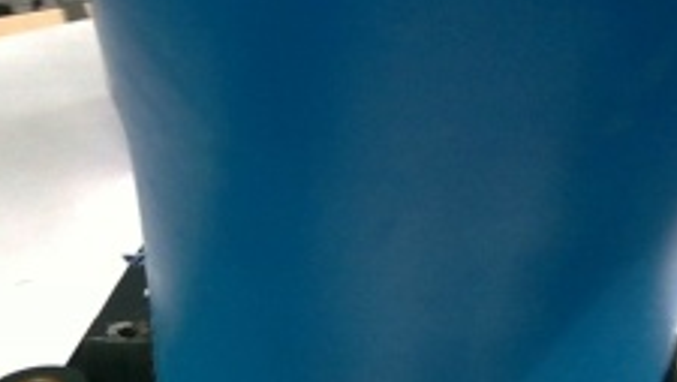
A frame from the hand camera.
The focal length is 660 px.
Operator: Which of these is closer to the viewer: the spot at (43, 22) or the spot at (467, 97)?
Robot: That's the spot at (467, 97).
Operator: Is the spot at (431, 37) less than 2 cm away from where the picture was taken? (Y/N)
Robot: N.
Operator: Looking at this photo, what's the depth of the spot at (64, 266)? Round it.
Robot: Approximately 31 cm.
Operator: Need depth of the spot at (67, 112) from the camera. Round it.
Robot: Its depth is about 42 cm.
Operator: Estimate how far from the lens the spot at (278, 187) is. Round it.
Robot: Roughly 5 cm from the viewpoint.
Operator: What's the range from the camera to the spot at (552, 308)? Round it.
Robot: Looks like 5 cm.
Operator: The spot at (467, 97) to the spot at (67, 112), how far? Round it.
Robot: The distance is about 42 cm.
